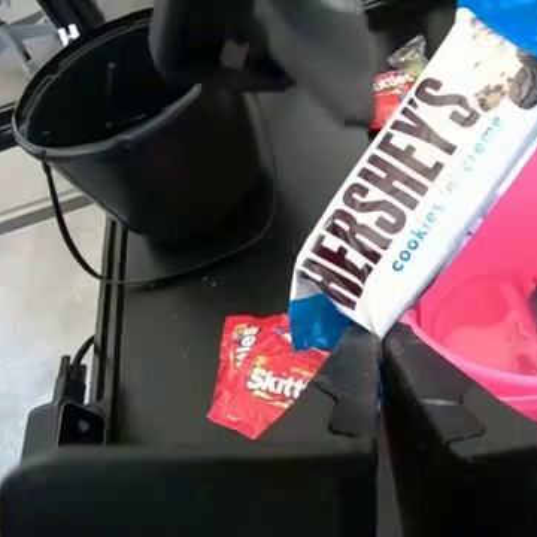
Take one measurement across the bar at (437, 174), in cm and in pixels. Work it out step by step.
Real size: about 2.9 cm
Endpoints: (377, 135), (489, 209)
Size in the image = sqrt((489 - 377)^2 + (209 - 135)^2) = 134 px
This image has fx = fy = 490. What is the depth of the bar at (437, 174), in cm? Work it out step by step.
Depth = focal length * real size / size in the image = 490 * 2.9 / 134 = 10.6 cm
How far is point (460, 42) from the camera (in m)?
0.10
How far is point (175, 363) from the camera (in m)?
0.37
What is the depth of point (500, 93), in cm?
9.7
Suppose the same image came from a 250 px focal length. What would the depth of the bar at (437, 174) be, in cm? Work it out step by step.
Depth = focal length * real size / size in the image = 250 * 2.9 / 134 = 5.4 cm
